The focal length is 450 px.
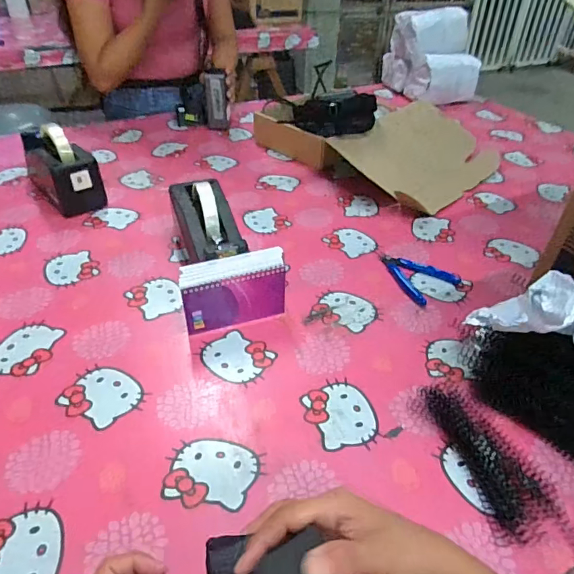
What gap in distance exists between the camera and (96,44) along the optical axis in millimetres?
1053

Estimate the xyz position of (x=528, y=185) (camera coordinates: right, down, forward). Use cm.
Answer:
(49.3, -20.8, 92.0)

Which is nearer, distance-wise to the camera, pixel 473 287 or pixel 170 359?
pixel 170 359

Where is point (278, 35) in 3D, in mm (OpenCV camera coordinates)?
(-39, -1124, 2023)

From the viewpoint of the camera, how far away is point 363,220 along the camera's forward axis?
79.5 cm

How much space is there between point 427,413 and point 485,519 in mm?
111

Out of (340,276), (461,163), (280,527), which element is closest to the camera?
(280,527)

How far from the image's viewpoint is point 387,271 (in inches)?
26.70

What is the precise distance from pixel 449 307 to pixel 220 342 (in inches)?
12.61

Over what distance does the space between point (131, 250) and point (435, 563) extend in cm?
59.3

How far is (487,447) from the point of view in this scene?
44.8cm

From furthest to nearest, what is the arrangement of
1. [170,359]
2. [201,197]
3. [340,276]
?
[340,276], [201,197], [170,359]

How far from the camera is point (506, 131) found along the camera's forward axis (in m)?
1.137

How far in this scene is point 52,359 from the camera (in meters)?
0.537

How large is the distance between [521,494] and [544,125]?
1090 millimetres

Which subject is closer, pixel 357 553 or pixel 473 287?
pixel 357 553

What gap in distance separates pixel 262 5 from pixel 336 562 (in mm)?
2358

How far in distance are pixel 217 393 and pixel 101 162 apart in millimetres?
675

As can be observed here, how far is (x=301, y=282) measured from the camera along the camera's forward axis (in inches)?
25.92

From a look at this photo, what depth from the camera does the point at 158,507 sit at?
16.09 inches

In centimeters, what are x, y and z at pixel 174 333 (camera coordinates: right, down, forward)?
(-14.4, 6.0, 57.4)

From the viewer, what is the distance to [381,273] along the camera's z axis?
2.218 ft

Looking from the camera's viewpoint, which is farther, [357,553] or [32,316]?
[32,316]
